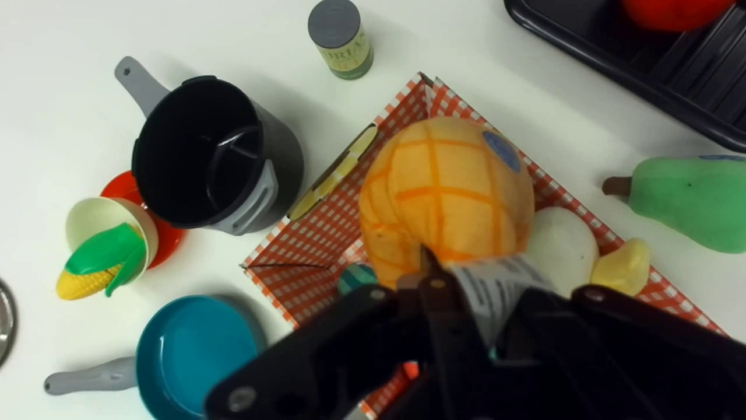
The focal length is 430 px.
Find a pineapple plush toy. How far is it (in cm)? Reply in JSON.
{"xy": [454, 193], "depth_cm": 13.7}
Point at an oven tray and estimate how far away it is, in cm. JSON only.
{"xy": [635, 81], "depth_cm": 32.3}
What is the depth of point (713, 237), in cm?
28.8
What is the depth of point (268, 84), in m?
0.403
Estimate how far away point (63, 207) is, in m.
0.428
